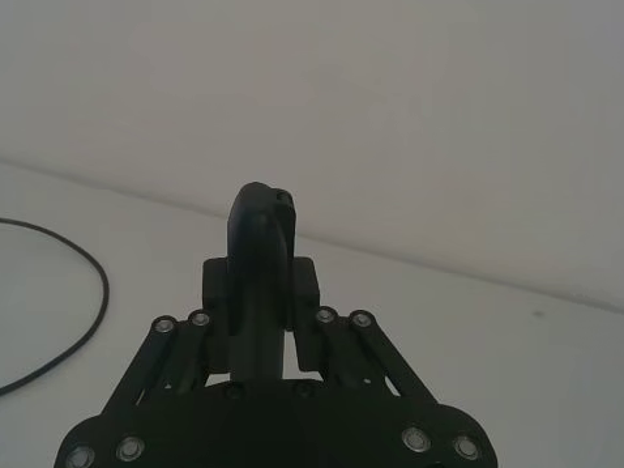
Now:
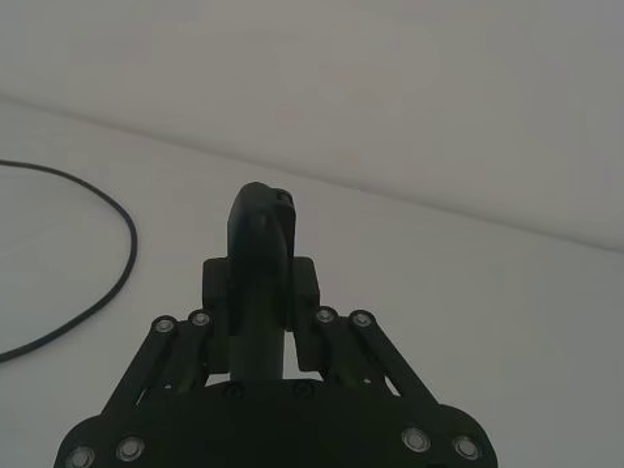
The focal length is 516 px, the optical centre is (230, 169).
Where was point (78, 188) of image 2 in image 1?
[56, 243]
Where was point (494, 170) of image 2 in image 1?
[417, 228]
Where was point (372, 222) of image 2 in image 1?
[316, 274]
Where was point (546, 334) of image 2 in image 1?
[455, 368]
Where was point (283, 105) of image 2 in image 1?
[240, 169]
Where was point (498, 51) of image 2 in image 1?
[415, 131]
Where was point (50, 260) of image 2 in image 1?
[30, 309]
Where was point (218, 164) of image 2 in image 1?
[182, 221]
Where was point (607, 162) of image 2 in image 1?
[506, 223]
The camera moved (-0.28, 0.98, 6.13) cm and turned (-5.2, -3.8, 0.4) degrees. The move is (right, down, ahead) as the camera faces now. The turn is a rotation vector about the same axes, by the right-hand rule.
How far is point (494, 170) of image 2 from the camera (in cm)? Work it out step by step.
Match in image 1: (417, 228)
Lens distortion: small
With the camera's turn undone = (417, 228) rotated by (5.2, 3.8, -0.4) degrees = (456, 180)
Disparity in x = 456 − 494 = -38 px
Pixels from centre = 456 − 230 = 226 px
Depth = (focal length × move right − pixels from centre × move ahead) / disparity = (516 × (-0.28) − 226 × 6.13) / (-38) = (-144.48 − 1385.38) / (-38) = -1529.86 / (-38) = 40.3 cm
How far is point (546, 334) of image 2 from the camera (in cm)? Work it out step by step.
Match in image 1: (455, 368)
Lens distortion: small
With the camera's turn undone = (455, 368) rotated by (5.2, 3.8, -0.4) degrees = (491, 320)
Disparity in x = 491 − 546 = -55 px
Pixels from centre = 491 − 230 = 261 px
Depth = (focal length × move right − pixels from centre × move ahead) / disparity = (516 × (-0.28) − 261 × 6.13) / (-55) = (-144.48 − 1599.93) / (-55) = -1744.41 / (-55) = 31.7 cm
